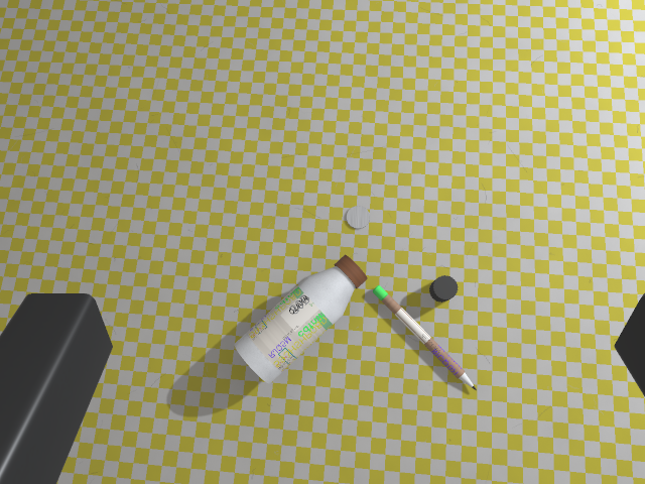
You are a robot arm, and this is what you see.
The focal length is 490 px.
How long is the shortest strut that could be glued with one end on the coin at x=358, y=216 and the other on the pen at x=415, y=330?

5.8 cm.

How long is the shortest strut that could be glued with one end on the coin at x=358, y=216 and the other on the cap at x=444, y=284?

8.2 cm.

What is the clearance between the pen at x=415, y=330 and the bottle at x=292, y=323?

1.4 cm.

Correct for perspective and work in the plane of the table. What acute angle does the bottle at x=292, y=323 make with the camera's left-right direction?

43 degrees.

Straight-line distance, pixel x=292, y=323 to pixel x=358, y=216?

12.8 cm.

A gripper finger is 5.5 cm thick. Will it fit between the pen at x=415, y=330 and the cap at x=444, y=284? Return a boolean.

False

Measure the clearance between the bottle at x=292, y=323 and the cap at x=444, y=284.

5.9 cm.

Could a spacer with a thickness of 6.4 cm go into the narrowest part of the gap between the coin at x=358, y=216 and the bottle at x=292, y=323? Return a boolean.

False

